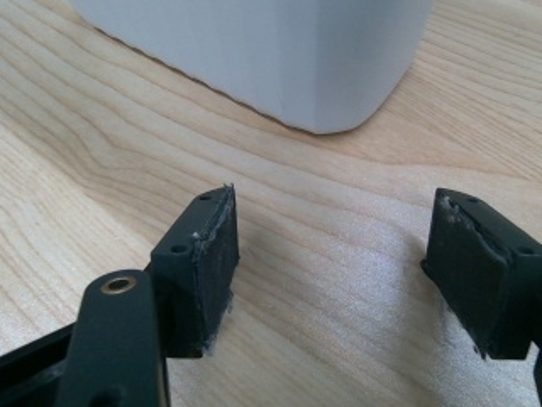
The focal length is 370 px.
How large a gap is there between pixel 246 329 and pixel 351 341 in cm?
2.8

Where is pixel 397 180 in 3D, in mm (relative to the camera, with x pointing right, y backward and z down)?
(42, -118, -8)

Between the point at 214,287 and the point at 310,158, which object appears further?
the point at 310,158

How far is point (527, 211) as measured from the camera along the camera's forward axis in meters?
0.109

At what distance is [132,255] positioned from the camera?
0.113 metres

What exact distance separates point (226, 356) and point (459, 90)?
12.4 cm

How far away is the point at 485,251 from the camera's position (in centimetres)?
6.9

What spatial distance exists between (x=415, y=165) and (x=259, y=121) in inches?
2.25

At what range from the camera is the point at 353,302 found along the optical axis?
0.100 metres

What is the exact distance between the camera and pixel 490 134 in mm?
124

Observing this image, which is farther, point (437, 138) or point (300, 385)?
point (437, 138)

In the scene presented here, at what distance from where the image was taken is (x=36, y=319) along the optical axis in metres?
0.106

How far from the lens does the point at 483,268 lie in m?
0.070

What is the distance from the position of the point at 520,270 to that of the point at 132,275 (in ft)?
0.227

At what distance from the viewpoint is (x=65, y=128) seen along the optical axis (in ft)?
0.458

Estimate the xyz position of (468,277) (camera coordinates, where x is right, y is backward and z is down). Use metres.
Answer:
(0.042, -0.075, 0.016)

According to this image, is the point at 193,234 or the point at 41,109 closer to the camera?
the point at 193,234
